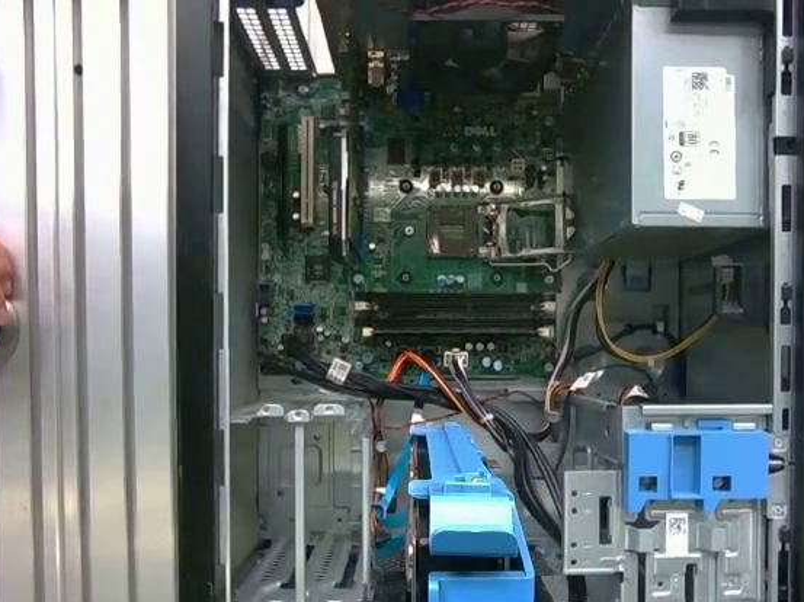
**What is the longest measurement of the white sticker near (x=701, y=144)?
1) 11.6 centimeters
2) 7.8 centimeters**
2) 7.8 centimeters

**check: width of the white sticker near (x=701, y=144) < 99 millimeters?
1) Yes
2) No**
1) Yes

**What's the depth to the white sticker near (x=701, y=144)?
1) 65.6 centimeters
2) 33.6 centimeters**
2) 33.6 centimeters

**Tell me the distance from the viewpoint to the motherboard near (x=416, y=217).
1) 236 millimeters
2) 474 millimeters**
2) 474 millimeters

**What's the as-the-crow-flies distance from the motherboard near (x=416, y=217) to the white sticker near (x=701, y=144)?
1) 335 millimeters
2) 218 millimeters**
2) 218 millimeters

